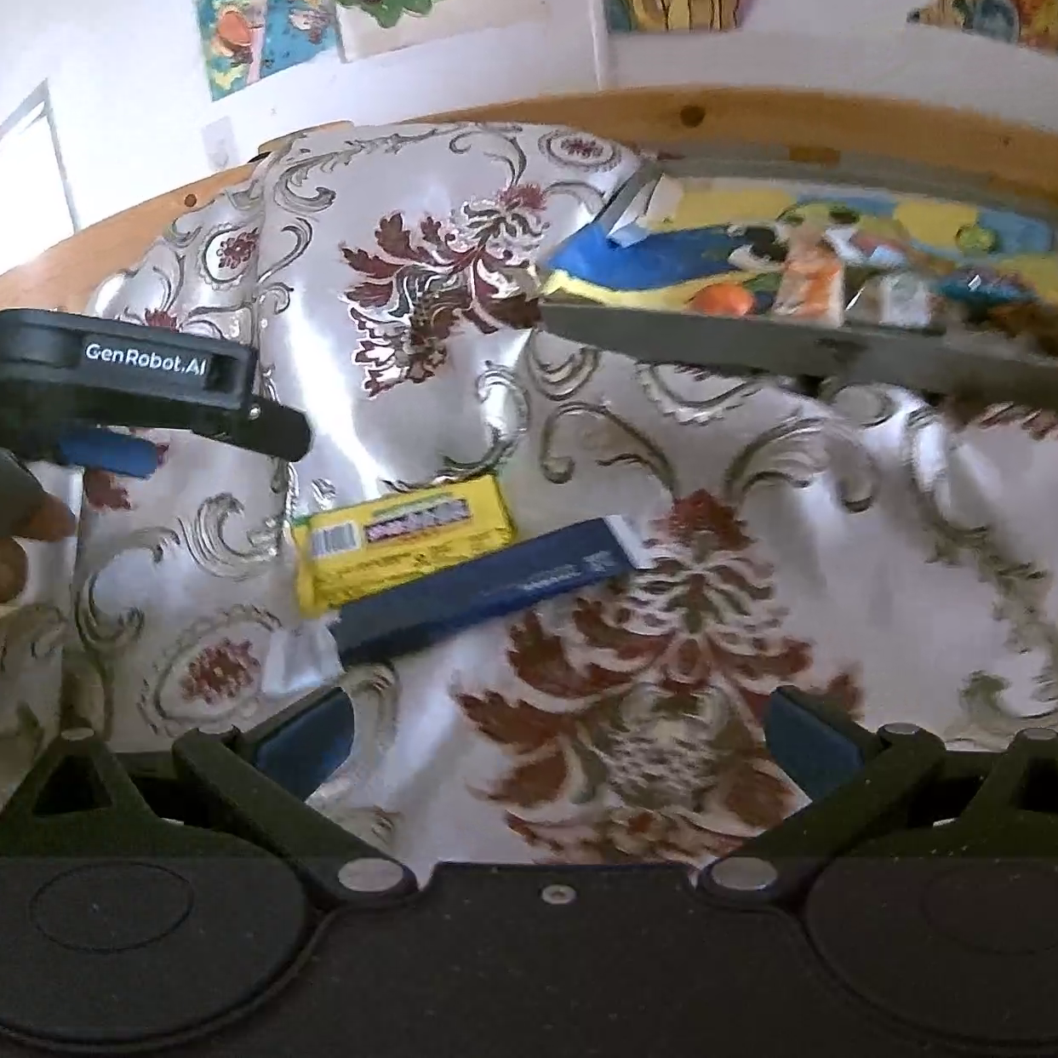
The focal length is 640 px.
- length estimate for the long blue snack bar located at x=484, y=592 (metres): 0.137
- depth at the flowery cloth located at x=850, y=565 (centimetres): 25.7
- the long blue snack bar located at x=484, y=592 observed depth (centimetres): 26.4
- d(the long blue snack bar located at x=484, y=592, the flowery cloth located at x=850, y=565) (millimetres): 159
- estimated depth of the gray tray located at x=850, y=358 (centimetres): 28.1
